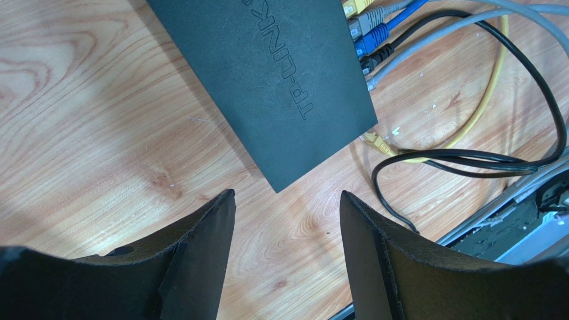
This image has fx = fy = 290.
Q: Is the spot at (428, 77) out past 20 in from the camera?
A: No.
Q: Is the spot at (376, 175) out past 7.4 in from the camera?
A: Yes.
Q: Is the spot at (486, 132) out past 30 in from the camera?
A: No.
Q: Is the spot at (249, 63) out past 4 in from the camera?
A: Yes.
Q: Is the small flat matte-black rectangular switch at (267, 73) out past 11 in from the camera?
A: No.
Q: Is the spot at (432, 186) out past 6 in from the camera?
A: Yes.
